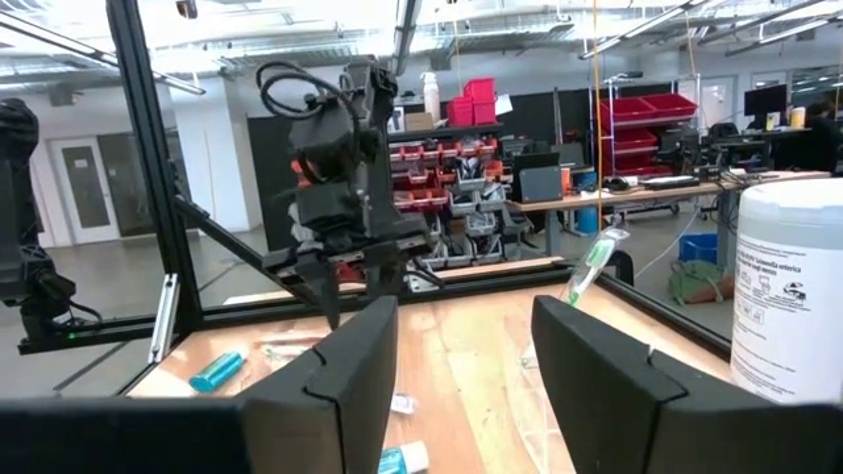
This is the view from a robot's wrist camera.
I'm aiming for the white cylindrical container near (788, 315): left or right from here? My answer: right.
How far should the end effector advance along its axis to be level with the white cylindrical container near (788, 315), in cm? Close to 14.1 cm.
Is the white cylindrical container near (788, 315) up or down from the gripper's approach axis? Shift down.
